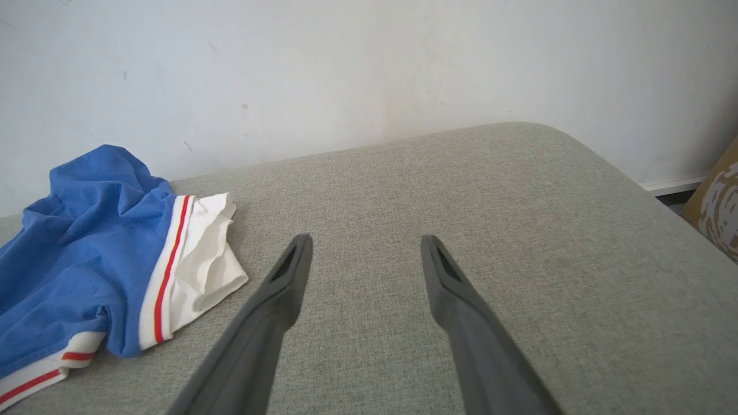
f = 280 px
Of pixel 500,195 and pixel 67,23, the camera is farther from pixel 67,23.
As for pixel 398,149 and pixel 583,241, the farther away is pixel 398,149.
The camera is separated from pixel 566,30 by 39.8 cm.
